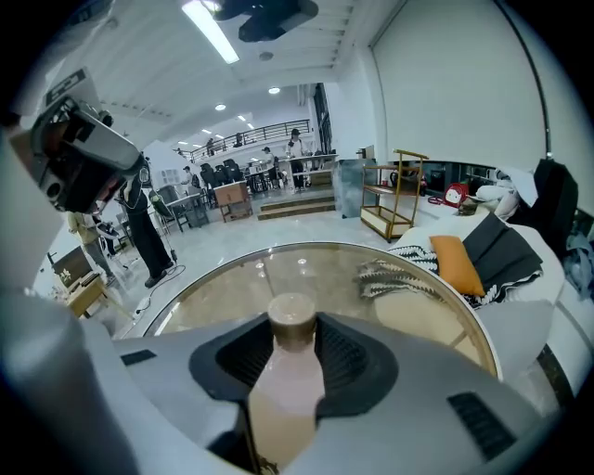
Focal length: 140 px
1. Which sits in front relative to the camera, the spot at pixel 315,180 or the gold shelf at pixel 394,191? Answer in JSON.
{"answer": "gold shelf at pixel 394,191"}
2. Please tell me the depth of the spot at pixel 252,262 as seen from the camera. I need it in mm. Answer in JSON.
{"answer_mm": 394}
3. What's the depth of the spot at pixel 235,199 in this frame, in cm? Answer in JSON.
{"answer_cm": 251.2}
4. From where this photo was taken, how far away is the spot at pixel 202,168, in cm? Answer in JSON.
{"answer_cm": 277.5}
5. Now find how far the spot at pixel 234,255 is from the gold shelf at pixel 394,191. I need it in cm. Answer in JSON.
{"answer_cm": 161.6}
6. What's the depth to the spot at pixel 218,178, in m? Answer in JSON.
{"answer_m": 3.099}
